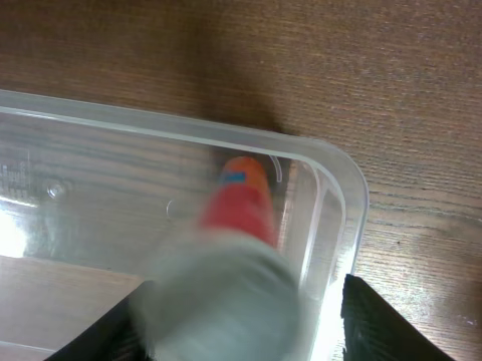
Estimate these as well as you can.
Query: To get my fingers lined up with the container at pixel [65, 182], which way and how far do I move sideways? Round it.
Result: left: 0.11 metres
